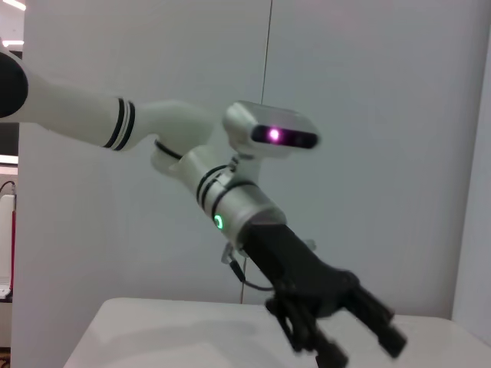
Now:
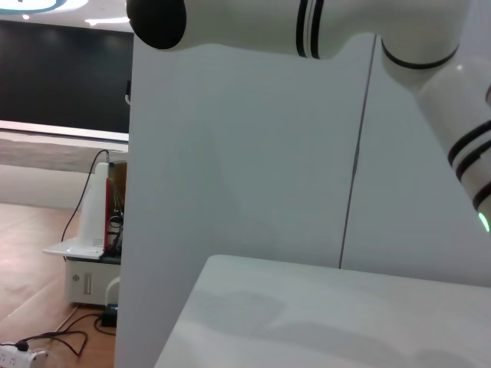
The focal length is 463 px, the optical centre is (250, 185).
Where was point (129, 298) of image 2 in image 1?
[21, 348]
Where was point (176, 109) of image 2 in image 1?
[68, 149]
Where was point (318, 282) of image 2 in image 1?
[215, 322]
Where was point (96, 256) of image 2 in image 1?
[2, 295]
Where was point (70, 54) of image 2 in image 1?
out of view
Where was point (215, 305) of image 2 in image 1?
[101, 357]
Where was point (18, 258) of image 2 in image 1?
out of view
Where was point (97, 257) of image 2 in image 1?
[3, 297]
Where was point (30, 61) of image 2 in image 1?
out of view
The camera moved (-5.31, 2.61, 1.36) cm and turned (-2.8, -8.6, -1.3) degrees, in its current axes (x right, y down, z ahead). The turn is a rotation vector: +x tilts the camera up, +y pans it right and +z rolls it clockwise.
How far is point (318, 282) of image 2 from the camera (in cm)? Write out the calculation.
In image 1: (215, 322)
Lens distortion: small
With the camera's turn undone = (215, 322) rotated by (2.8, 8.6, 1.3) degrees = (282, 298)
Parallax in x = 282 − 318 = -36 px
Pixels from centre = 282 − 250 = 32 px
Depth = (focal length × move right − pixels from centre × move ahead) / parallax = (463 × (-5.31) − 32 × 1.36) / (-36) = (-2458.53 − 43.52) / (-36) = -2502.05 / (-36) = 69.5 cm
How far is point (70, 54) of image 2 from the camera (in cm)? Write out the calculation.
In image 1: out of view, so can't triangulate
Depth ≈ 539.8 cm
